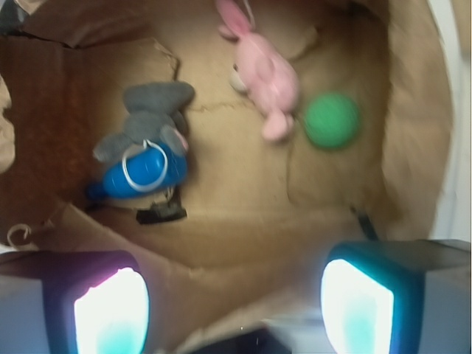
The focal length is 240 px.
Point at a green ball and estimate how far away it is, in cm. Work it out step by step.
Position in the image: (332, 119)
Endpoints: (332, 94), (332, 148)
Span in pixels = 148 - 94 = 54 px
Actual span: about 3.9 cm
Distance = focal length * actual span / span in pixels = 240 * 3.9 / 54 = 17.3 cm
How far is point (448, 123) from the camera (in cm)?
9.0
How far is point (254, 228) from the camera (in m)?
0.208
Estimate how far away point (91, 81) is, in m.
0.210
